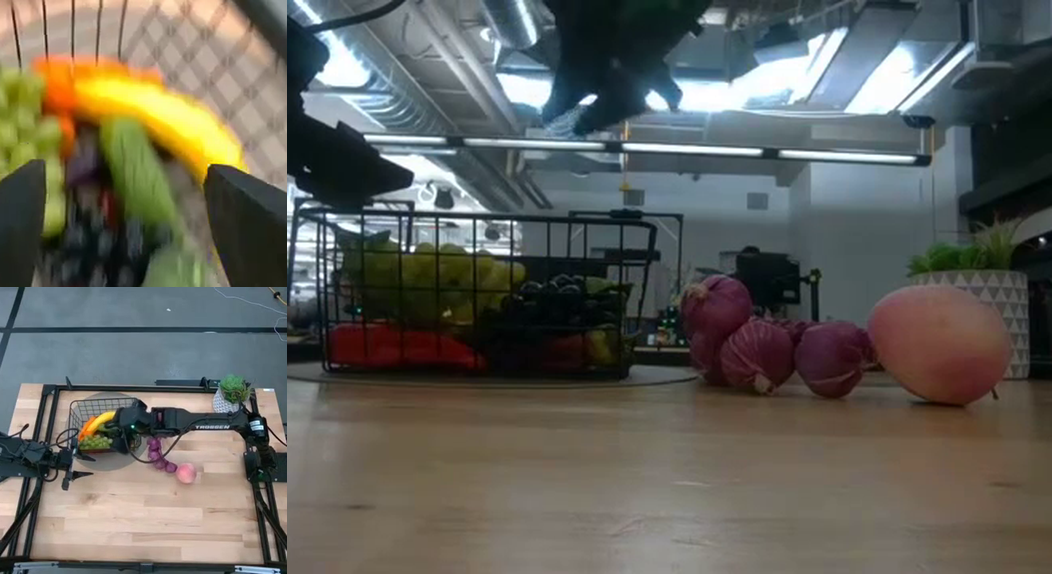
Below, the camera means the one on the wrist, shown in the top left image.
**would the cucumber at (133, 166) be more than 0.07 meters across**
no

**What's the overall length of the cucumber at (133, 166) (m)? Answer in a sentence.**
End to end, the cucumber at (133, 166) spans about 0.082 meters.

**What is the Euclidean distance between the cucumber at (133, 166) and the yellow banana at (163, 116) (m)? Answer in a sentence.**
Taking depth into account, the cucumber at (133, 166) and the yellow banana at (163, 116) are 0.049 meters apart.

